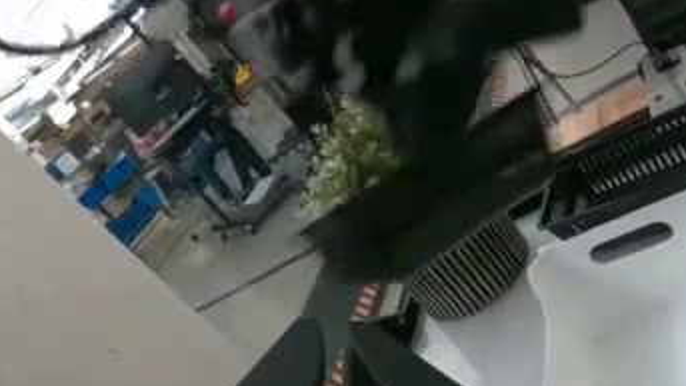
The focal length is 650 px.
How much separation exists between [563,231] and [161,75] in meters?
3.629

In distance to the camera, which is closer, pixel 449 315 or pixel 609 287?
pixel 609 287

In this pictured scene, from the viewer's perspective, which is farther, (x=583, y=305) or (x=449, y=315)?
(x=449, y=315)

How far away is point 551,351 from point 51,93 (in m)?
3.878

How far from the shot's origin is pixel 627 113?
2.387 ft

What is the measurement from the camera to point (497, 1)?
272mm

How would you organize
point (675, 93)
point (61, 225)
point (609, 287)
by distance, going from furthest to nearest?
point (675, 93), point (609, 287), point (61, 225)

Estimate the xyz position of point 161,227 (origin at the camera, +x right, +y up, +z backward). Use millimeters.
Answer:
(-1169, -218, -4051)

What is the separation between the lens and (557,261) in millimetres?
502

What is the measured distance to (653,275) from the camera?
49.0 cm

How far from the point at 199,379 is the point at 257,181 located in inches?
155.15

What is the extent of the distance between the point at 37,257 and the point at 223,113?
12.785 feet

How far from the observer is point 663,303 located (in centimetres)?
49.7

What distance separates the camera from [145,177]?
3.957 metres

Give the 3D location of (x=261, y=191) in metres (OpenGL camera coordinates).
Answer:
(-0.535, 0.010, -4.148)

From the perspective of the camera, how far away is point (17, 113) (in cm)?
372.6

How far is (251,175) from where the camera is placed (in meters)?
4.124

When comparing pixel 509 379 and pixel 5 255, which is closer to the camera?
pixel 5 255

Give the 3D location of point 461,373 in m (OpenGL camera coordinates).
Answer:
(0.105, -0.163, -0.591)

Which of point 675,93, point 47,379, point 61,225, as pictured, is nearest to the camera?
point 47,379

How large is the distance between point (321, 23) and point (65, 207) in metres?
0.145

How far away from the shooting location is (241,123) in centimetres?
405.4

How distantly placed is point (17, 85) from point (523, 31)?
402.7 cm
